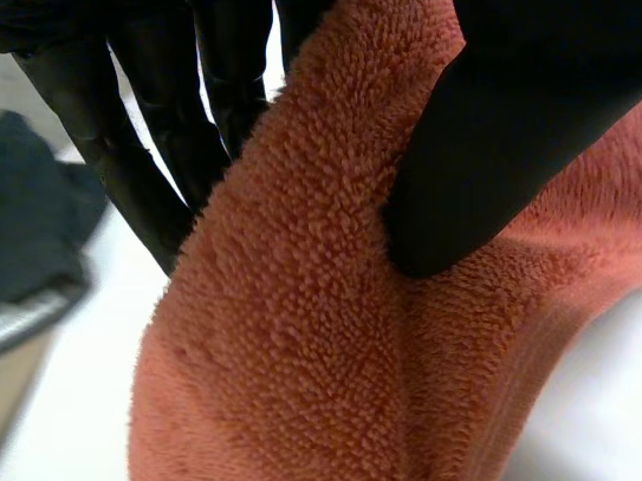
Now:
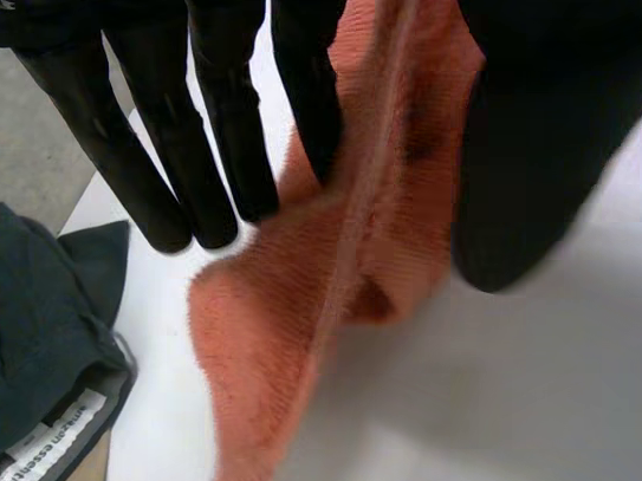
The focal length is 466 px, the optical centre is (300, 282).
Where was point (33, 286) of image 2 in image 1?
[32, 196]
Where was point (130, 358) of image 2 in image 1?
[87, 276]
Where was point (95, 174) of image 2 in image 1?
hidden
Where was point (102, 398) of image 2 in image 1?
[58, 298]
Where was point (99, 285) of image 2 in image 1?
[84, 213]
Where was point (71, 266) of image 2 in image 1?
[66, 190]
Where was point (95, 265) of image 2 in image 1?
[86, 196]
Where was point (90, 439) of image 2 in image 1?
[40, 325]
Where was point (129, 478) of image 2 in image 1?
[60, 360]
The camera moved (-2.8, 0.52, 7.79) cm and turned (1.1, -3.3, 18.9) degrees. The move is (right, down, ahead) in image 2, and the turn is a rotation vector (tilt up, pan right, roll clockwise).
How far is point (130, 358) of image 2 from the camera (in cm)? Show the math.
Match in image 1: (87, 276)
Lens distortion: small
Without the rotation = (87, 276) rotated by (-1.1, 3.3, -18.9) degrees = (129, 348)
Disparity in y = 348 - 358 = -10 px
Pixels from centre = 348 - 282 = 66 px
Depth = (focal length * move down - pixels from centre * move ahead) / disparity = (466 * 0.52 - 66 * 7.79) / (-10) = (242.32 - 514.14) / (-10) = -271.82 / (-10) = 27.2 cm
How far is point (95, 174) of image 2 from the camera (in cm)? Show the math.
Match in image 1: hidden, so can't triangulate
Depth by eye ≈ 55.6 cm
